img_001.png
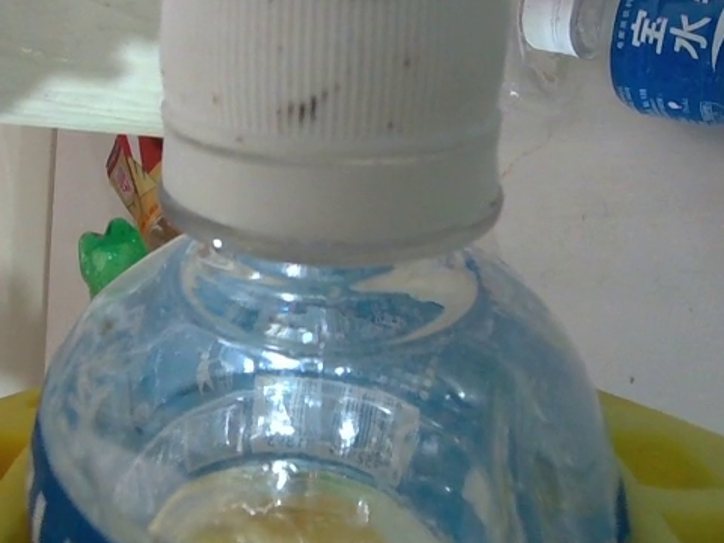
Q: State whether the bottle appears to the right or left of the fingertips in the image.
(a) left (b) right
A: (b) right
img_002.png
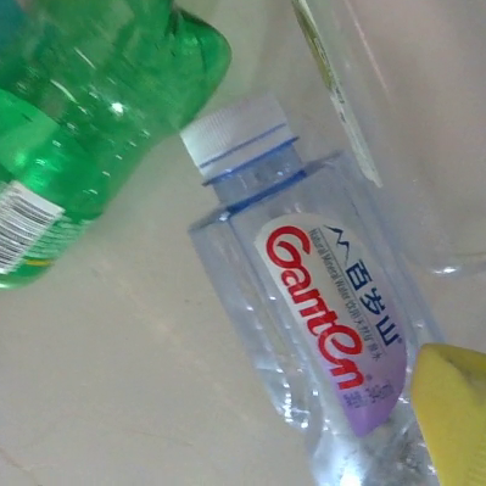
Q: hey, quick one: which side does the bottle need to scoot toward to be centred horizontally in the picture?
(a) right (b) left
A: (a) right
